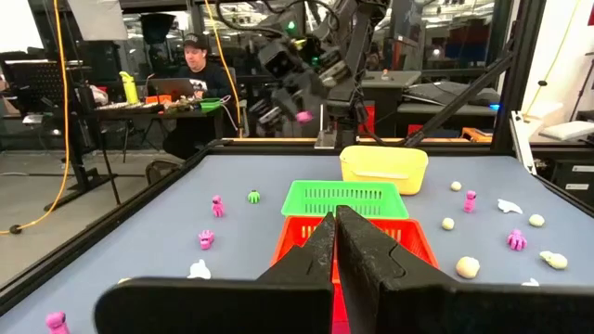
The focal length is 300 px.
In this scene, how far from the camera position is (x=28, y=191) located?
279.7 centimetres

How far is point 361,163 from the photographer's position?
1.997 ft

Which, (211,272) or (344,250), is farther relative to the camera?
(211,272)

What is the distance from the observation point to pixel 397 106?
1.06 meters

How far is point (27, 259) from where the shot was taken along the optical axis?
1823mm

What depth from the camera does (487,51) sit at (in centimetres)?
339.3

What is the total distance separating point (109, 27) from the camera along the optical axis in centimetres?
307.9

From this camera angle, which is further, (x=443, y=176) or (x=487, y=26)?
(x=487, y=26)

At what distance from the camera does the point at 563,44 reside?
2.85 meters

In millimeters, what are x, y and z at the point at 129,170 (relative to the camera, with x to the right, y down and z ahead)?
(-1833, 1, 3217)

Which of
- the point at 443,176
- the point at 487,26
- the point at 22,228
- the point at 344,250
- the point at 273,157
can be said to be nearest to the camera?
the point at 344,250

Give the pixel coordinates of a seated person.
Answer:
[198,60]

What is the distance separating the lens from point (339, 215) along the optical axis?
0.313ft

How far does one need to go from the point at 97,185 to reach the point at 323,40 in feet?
10.05

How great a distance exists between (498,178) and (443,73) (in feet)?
11.04

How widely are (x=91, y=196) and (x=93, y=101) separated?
978mm

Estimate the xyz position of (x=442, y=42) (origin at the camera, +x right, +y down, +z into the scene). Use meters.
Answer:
(1.628, -1.463, 3.409)

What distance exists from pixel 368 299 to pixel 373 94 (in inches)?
41.93
